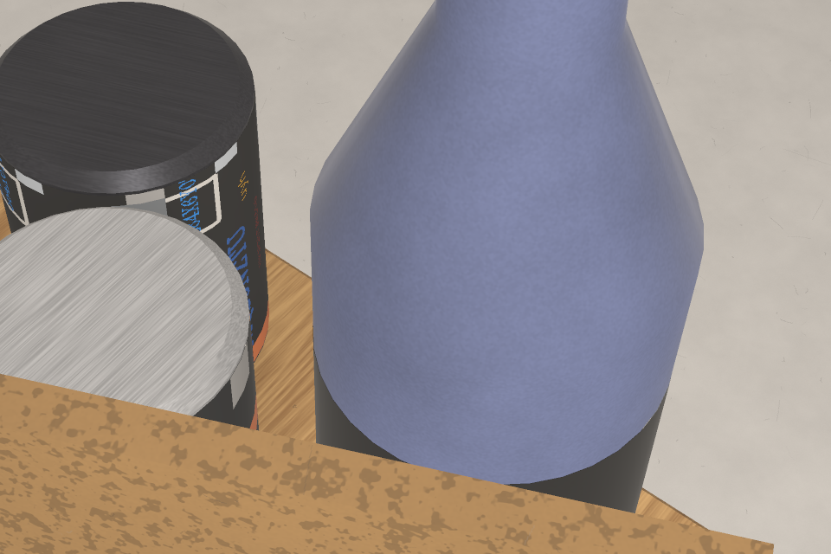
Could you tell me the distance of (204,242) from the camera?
1.323 ft

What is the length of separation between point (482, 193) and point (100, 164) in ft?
0.575

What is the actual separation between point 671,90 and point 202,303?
113.5 centimetres

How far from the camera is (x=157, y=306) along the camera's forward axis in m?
0.390

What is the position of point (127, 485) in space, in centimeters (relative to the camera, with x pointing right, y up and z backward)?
(-4.3, -3.1, -24.0)

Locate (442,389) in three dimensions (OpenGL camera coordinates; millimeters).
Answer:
(5, -21, -293)

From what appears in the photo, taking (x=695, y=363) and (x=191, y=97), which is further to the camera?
(x=695, y=363)

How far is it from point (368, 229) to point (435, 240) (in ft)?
0.051

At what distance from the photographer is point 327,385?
0.326 m

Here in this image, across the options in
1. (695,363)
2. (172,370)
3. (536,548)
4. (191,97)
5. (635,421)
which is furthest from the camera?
(695,363)

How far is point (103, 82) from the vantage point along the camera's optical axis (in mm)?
438

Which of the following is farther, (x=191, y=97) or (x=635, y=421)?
(x=191, y=97)

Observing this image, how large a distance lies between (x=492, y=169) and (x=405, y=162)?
1.7 cm

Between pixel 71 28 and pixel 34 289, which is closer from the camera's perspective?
pixel 34 289

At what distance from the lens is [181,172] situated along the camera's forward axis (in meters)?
0.422

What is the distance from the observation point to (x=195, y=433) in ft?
0.775

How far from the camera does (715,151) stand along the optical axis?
1.428 meters

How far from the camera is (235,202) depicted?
0.447m

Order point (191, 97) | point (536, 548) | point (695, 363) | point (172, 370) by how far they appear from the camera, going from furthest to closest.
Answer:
point (695, 363) → point (191, 97) → point (172, 370) → point (536, 548)

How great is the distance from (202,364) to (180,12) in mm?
124

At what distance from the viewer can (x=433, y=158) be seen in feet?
0.895

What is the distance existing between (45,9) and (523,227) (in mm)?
1320

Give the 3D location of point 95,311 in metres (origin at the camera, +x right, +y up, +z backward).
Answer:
(-0.077, -0.008, -0.388)
